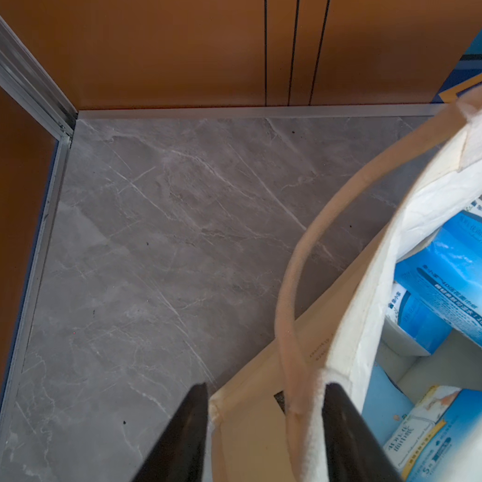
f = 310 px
Which vertical image direction should the gripper follow to keep its distance from the tissue pack seen at (470, 452)? Format: JSON -> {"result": "up"}
Is the gripper located right or left of the tissue pack seen at (470, 452) in the camera view? Format: JSON -> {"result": "left"}
Is 0.1 meters of forward travel too little to carry the fingertips to the point where they line up with the tissue pack seen at (470, 452)? Format: JSON -> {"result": false}
